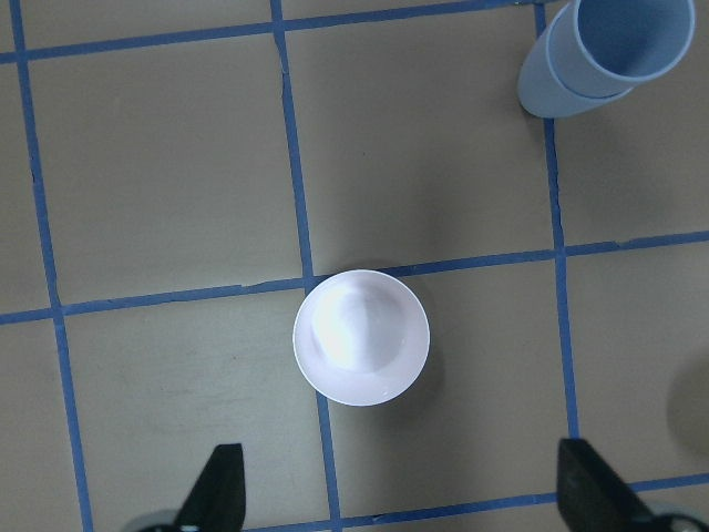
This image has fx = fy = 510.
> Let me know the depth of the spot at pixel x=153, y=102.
47.8 centimetres
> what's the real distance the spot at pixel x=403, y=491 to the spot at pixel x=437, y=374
12.0 centimetres
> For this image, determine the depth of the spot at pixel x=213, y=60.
47.7 centimetres
